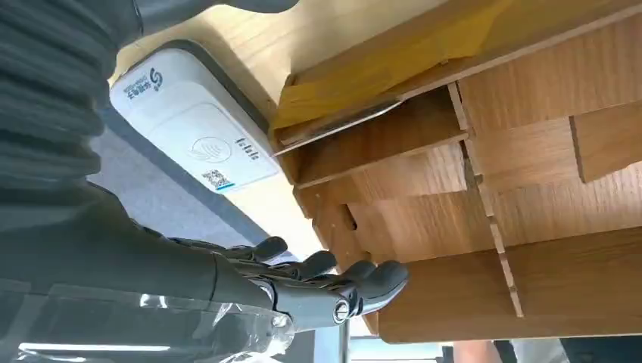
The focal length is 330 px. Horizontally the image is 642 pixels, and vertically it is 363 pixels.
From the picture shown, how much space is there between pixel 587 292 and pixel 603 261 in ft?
0.080

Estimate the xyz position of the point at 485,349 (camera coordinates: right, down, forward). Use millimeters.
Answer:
(315, 319, 623)

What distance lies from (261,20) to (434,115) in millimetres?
122

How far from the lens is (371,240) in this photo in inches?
10.60

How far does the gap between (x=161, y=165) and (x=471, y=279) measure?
1.554m

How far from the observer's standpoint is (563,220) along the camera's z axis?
0.714 ft

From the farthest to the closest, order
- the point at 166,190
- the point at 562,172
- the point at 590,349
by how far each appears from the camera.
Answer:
the point at 166,190
the point at 590,349
the point at 562,172

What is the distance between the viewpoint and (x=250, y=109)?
249mm

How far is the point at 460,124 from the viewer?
161 millimetres

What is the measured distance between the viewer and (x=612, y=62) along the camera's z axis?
0.480ft

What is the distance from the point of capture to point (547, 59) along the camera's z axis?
152mm

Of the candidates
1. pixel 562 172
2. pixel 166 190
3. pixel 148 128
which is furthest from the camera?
pixel 166 190

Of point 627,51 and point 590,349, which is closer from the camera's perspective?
point 627,51

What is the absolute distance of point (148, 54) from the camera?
0.723 ft

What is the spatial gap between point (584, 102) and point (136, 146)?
159.4cm

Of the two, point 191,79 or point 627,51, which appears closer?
point 627,51

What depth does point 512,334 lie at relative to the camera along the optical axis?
7.93 inches

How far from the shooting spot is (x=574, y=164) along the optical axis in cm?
18.7

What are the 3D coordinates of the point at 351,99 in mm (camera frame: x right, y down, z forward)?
(16, -46, 179)

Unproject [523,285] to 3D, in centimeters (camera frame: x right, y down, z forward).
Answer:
(13.5, 6.8, 21.7)

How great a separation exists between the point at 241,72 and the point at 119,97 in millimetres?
87

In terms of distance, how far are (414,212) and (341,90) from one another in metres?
0.111
